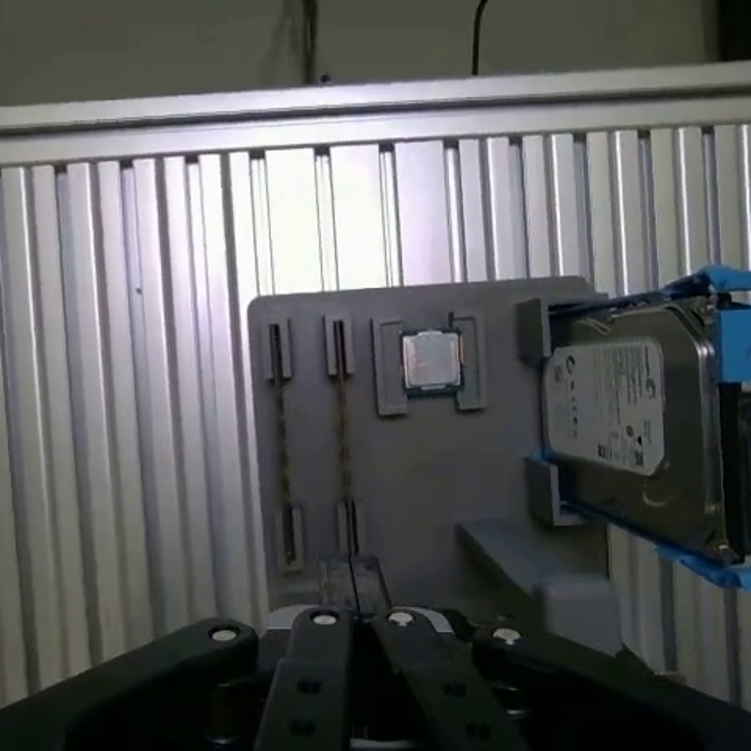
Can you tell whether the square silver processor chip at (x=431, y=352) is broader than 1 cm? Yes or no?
Yes.
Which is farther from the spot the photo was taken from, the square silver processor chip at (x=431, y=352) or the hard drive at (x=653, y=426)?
The square silver processor chip.
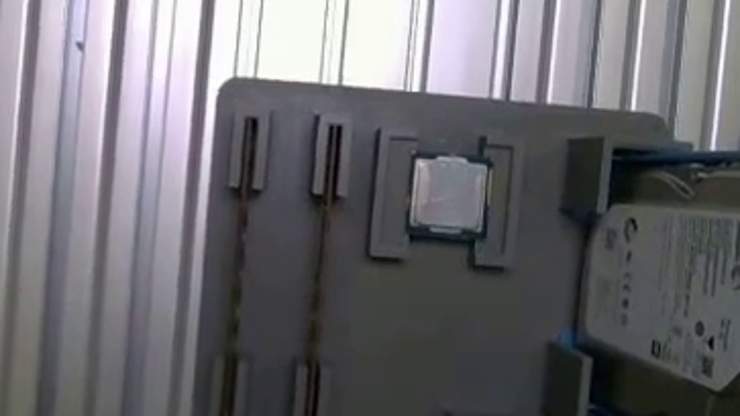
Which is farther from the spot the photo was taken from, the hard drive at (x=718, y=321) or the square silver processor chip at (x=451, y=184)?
The square silver processor chip.
